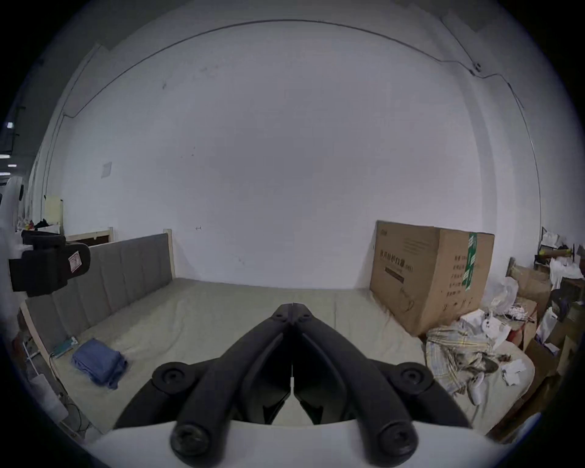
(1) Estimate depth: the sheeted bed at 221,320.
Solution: Roughly 71.3 centimetres
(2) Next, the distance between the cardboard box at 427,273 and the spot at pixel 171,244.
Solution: Roughly 160.0 centimetres
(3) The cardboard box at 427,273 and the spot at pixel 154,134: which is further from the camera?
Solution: The spot at pixel 154,134
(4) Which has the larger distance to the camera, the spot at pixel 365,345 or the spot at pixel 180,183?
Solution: The spot at pixel 180,183
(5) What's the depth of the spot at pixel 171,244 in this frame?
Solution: Roughly 112.6 centimetres
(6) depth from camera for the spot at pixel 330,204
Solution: Roughly 109.1 centimetres
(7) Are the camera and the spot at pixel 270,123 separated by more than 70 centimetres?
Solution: Yes
